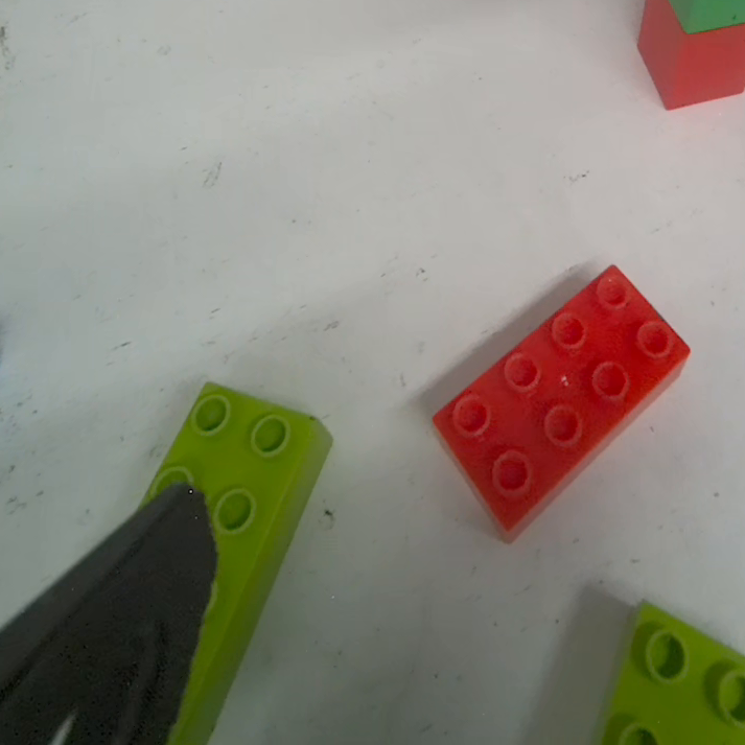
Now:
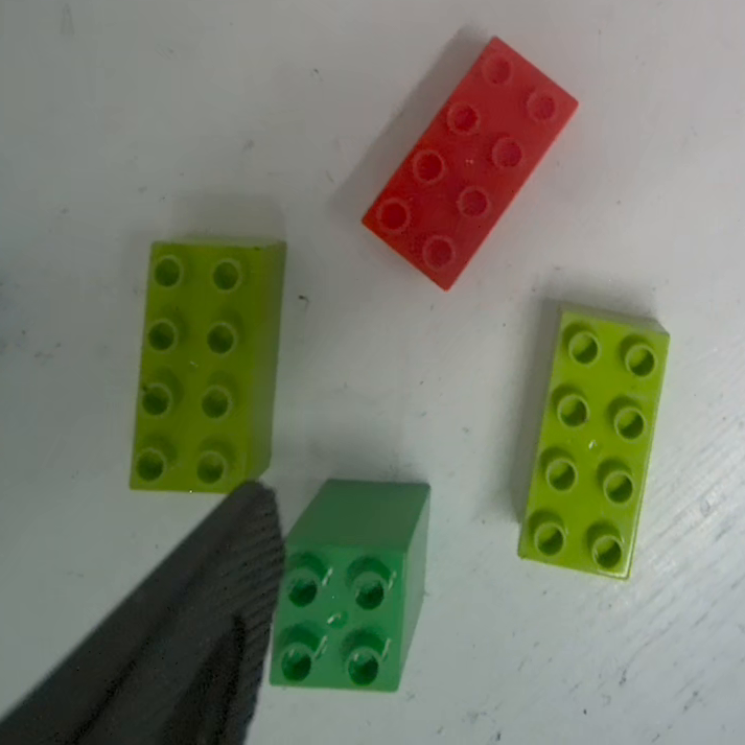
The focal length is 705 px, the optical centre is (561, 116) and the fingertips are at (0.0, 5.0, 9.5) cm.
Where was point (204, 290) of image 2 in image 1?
[239, 448]
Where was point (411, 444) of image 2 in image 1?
out of view
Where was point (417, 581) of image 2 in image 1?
out of view
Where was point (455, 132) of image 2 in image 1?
[557, 343]
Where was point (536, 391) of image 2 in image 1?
[583, 722]
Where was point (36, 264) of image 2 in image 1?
[66, 393]
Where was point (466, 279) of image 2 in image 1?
[531, 533]
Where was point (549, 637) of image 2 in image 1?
out of view
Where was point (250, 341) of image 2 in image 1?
[262, 528]
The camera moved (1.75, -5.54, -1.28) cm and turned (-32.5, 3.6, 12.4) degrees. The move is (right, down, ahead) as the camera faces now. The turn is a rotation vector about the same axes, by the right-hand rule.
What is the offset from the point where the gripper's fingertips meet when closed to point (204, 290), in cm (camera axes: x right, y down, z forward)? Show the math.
Match in image 1: (239, 448)
Lens distortion: small
Without the rotation = (239, 448) rotated by (32.5, -3.6, -12.4) degrees = (255, 91)
Disparity in y = 91 - 290 = -199 px
Pixels from centre = 91 - 116 = -25 px
Depth = (focal length × move down - pixels from centre × move ahead) / disparity = (705 × (-5.54) - (-25) × (-1.28)) / (-199) = (-3905.7 - 32) / (-199) = -3937.7 / (-199) = 19.8 cm
Right of the camera ≈ -10.0 cm
Down from the camera ≈ 4.6 cm
Offset = (right, down, depth) - fingertips = (-10.0, 4.6, 19.8) - (0.0, 5.0, 9.5) = (-10.0, -0.4, 10.3) cm
Between the fingers? no
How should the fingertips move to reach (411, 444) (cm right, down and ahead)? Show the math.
Match in image 1: out of view, so can't triangulate
Depth ≈ 21.3 cm
Right of the camera ≈ -4.5 cm
Down from the camera ≈ 9.3 cm
Offset = (right, down, depth) - fingertips = (-4.5, 9.3, 21.3) - (0.0, 5.0, 9.5) = (-4.5, 4.3, 11.8) cm
Between the fingers? no
